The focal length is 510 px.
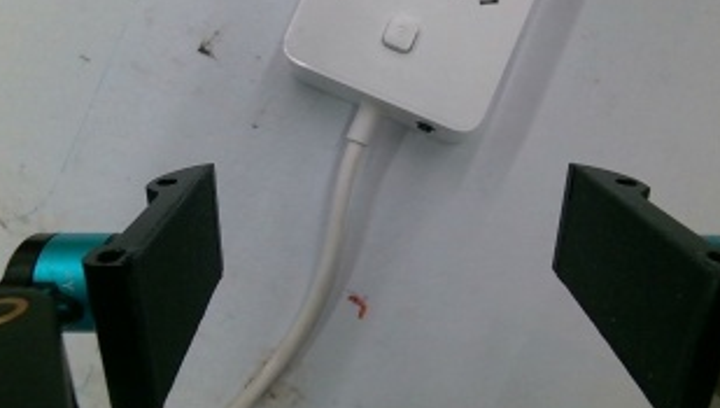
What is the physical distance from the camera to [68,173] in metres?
0.231

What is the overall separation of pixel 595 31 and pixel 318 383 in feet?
0.659

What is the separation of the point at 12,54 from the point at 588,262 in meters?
0.260

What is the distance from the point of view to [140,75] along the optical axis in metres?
0.231

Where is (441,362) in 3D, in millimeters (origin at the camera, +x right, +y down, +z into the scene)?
(36, 70, 227)

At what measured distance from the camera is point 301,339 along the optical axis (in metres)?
0.226

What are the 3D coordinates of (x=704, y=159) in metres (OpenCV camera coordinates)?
(0.152, -0.020, 0.226)

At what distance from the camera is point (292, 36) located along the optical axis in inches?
7.87

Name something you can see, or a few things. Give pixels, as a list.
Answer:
- cord (318, 297)

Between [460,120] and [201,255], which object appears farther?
[460,120]

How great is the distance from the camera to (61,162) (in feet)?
0.758

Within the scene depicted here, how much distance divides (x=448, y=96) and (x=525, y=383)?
130 mm

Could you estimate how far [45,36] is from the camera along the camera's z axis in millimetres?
232

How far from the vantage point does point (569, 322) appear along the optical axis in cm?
22.6

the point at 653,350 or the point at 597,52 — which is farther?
the point at 597,52

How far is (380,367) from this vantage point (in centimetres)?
22.8

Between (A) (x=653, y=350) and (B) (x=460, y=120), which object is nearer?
(A) (x=653, y=350)

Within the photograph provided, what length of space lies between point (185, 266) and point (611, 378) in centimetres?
20.6
